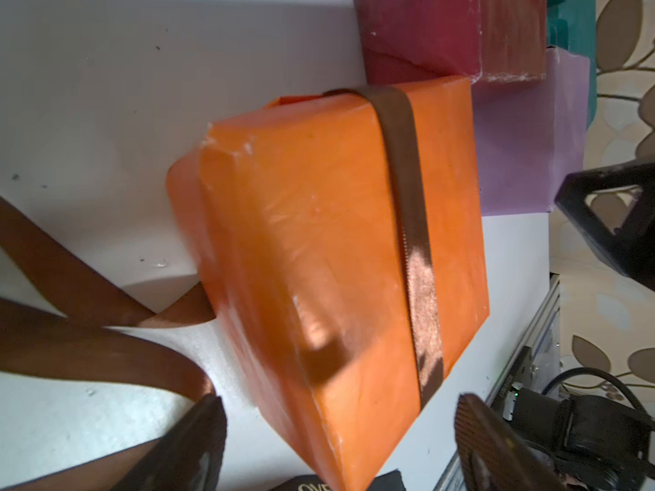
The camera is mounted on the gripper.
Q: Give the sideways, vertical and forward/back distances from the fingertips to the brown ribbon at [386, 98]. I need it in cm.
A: Right by 1.6 cm, up by 8.0 cm and forward by 5.9 cm
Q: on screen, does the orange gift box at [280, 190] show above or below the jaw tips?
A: Above
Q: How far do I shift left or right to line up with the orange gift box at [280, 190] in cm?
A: Left by 1.8 cm
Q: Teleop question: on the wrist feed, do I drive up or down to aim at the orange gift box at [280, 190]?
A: Up
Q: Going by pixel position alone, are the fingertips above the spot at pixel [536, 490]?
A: Yes
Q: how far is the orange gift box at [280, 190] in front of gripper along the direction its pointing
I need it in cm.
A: Around 2.3 cm
